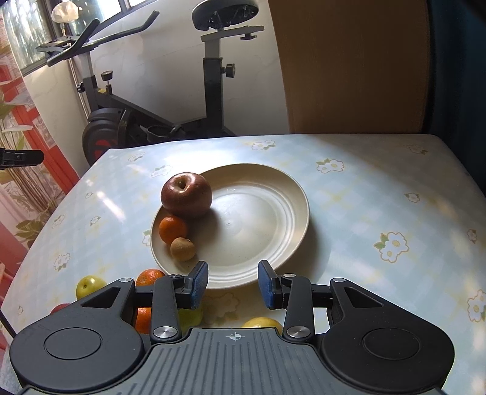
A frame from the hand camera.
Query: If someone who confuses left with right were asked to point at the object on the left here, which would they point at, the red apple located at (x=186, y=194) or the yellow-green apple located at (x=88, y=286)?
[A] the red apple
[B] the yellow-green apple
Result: [A] the red apple
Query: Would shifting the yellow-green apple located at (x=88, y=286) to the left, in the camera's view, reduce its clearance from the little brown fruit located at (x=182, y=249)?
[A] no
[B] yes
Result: [A] no
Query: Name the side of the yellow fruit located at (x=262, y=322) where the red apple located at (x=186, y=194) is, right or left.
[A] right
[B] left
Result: [B] left
